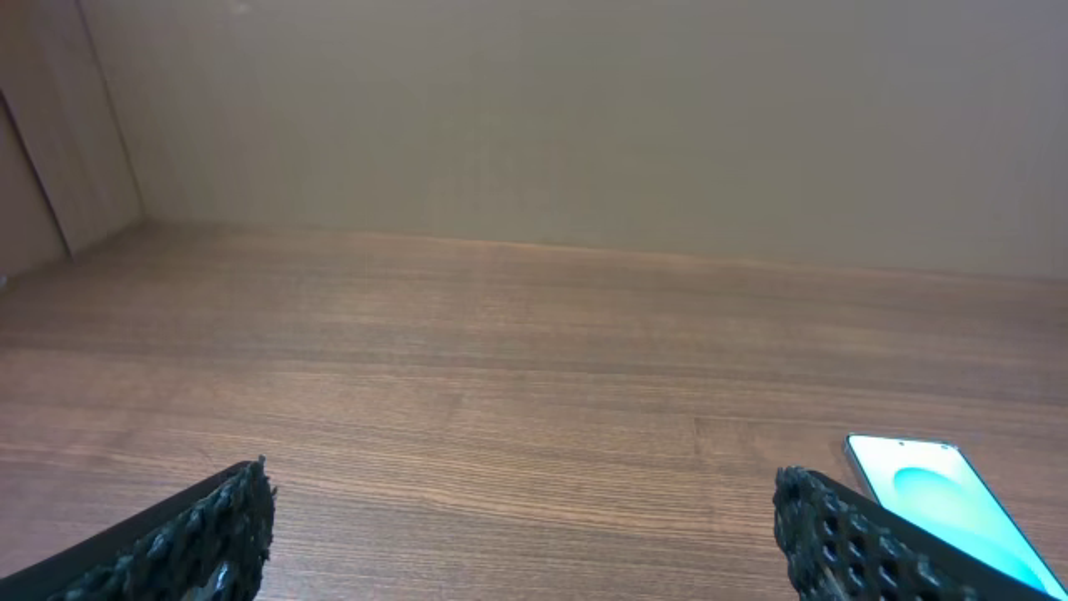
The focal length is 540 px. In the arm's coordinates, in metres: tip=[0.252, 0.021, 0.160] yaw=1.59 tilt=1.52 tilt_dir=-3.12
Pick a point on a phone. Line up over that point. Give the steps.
Phone: pixel (921, 478)
Where the gripper would land: below the picture
Gap right in the picture ≈ 0.239 m
Gap up in the picture ≈ 0.164 m
Picture right, in the arm's axes = (cos(yaw), sin(yaw)) = (cos(1.59), sin(1.59)) = (-0.019, 1.000)
Picture up, in the arm's axes = (-sin(yaw), cos(yaw)) = (-1.000, -0.019)
Move = gap right × picture right + gap up × picture up = 0.239 × (-0.019, 1.000) + 0.164 × (-1.000, -0.019) = (-0.169, 0.236) m
Goal = tip + move = (0.252, 0.021) + (-0.169, 0.236) = (0.083, 0.257) m
Length of the move = √((-0.169)² + 0.236²) = 0.290 m
Already lined up (within 0.02 m)? 0.290 ≥ 0.02, so no
